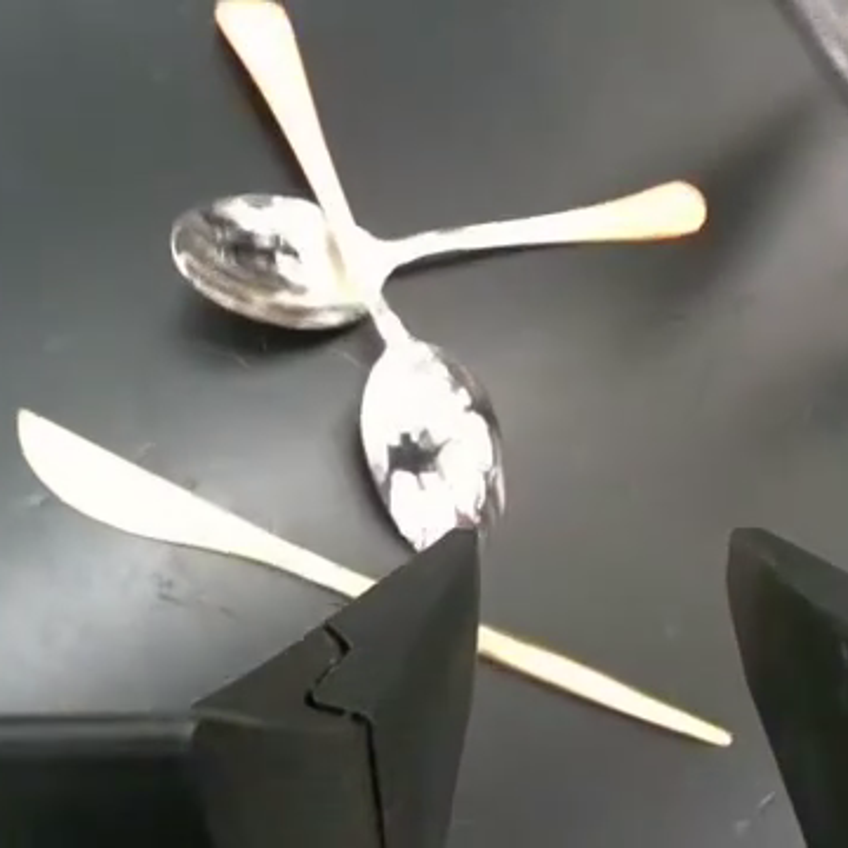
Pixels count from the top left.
With the camera unmoved, the horizontal direction the spoons at <281, 265> must move in to be centred is right.
To be in the horizontal centre of the wrist-camera image, the knife at <180, 524> would need to be nudged to the right.
In image terms, the vertical direction the spoons at <281, 265> must move to reach the knife at <180, 524> is down.
